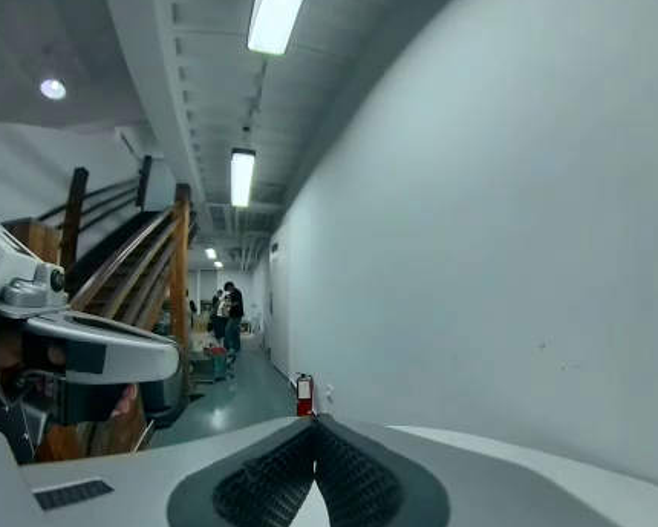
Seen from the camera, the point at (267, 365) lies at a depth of 346.3 centimetres.
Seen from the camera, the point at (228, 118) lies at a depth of 198.0 centimetres.
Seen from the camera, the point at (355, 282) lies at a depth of 127.4 centimetres.
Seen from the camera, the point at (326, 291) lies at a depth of 166.6 centimetres.
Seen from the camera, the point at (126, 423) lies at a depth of 95.3 centimetres.
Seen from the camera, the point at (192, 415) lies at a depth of 171.3 centimetres.
